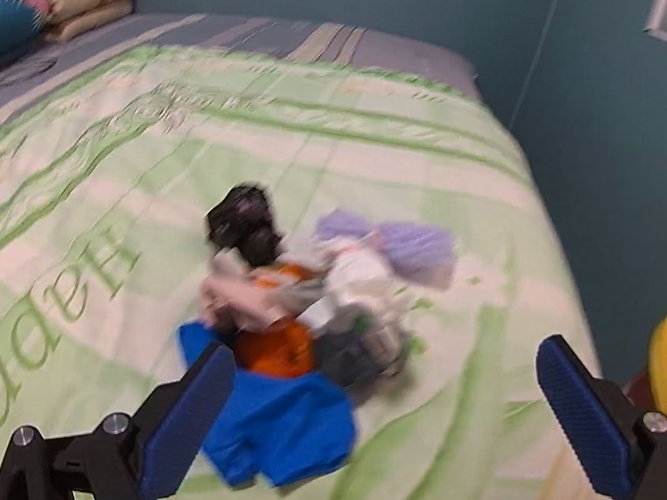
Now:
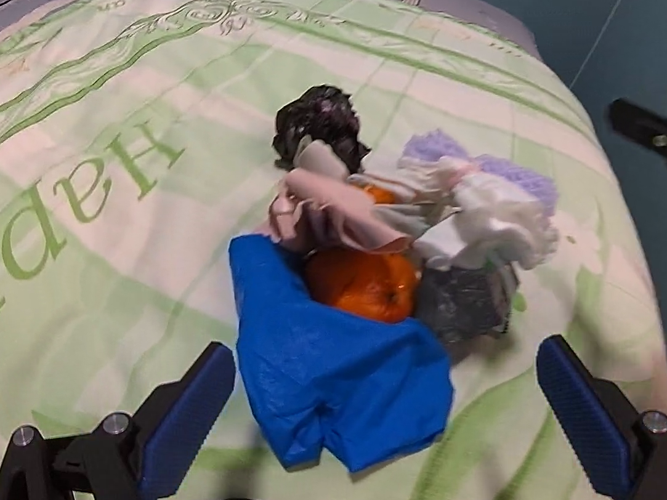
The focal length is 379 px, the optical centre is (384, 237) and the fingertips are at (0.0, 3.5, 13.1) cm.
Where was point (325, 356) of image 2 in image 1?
[244, 406]
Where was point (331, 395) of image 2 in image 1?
[252, 433]
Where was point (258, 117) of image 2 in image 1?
[198, 214]
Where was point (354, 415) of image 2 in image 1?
[272, 446]
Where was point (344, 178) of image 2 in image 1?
[244, 276]
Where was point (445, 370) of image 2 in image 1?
[347, 409]
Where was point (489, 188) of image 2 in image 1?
[347, 269]
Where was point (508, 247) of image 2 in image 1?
[364, 315]
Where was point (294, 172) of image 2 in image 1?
[206, 278]
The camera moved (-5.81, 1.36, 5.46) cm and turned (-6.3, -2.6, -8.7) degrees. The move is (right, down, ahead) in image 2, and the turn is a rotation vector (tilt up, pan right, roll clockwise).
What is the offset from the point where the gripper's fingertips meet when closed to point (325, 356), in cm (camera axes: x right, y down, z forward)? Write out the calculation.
Match in image 1: (244, 406)
Lens distortion: too large to triangulate
Estimated depth ≈ 14.3 cm
Right of the camera ≈ -2.3 cm
Down from the camera ≈ 4.7 cm
Offset = (right, down, depth) − fingertips = (-2.3, 4.7, 14.3) − (0.0, 3.5, 13.1) = (-2.3, 1.2, 1.2) cm
If I closed now, would that point be between the fingertips? maybe
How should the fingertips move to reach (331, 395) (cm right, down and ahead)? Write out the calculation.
Match in image 1: (252, 433)
Lens distortion: too large to triangulate
Estimated depth ≈ 14.4 cm
Right of the camera ≈ -2.2 cm
Down from the camera ≈ 6.4 cm
Offset = (right, down, depth) − fingertips = (-2.2, 6.4, 14.4) − (0.0, 3.5, 13.1) = (-2.2, 2.9, 1.3) cm
If I closed now, would that point be between the fingertips? no
